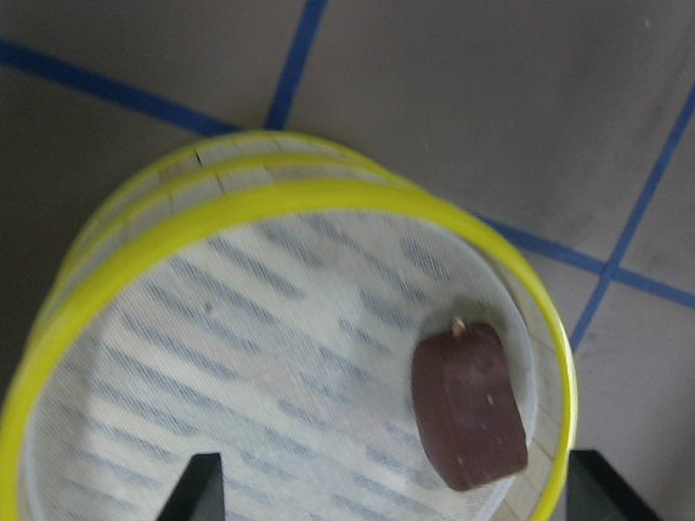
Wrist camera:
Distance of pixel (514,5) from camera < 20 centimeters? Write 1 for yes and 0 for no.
0

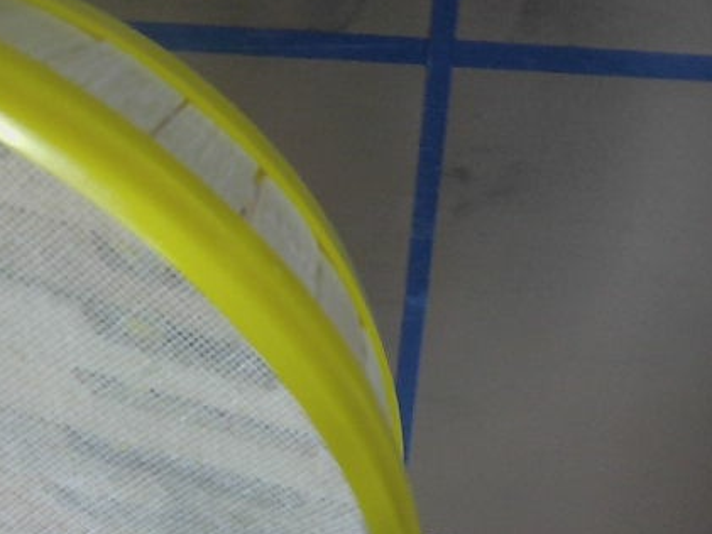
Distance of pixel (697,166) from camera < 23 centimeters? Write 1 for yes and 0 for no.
0

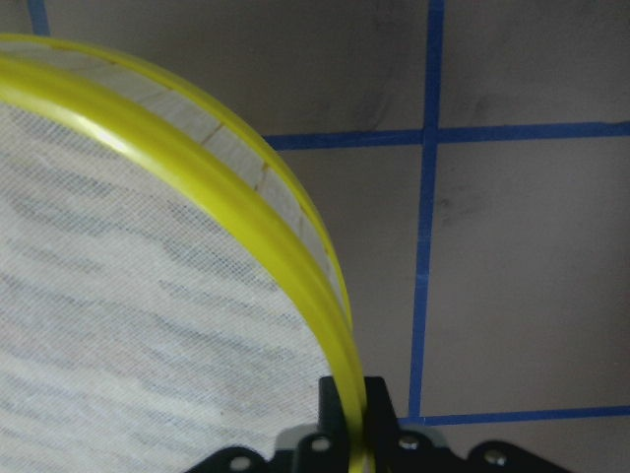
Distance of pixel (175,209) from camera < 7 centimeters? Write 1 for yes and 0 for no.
0

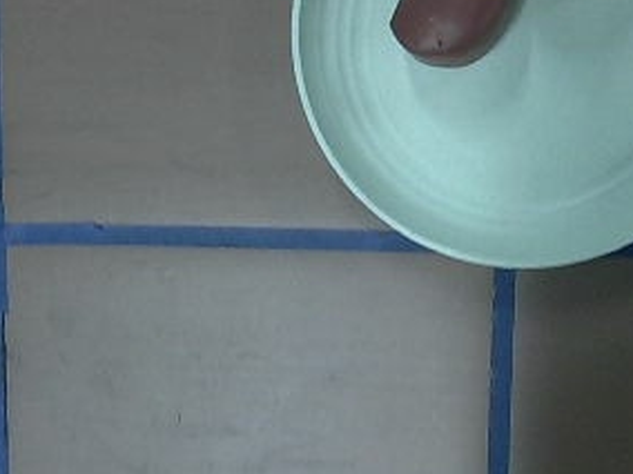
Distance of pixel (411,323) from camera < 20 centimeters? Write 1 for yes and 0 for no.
0

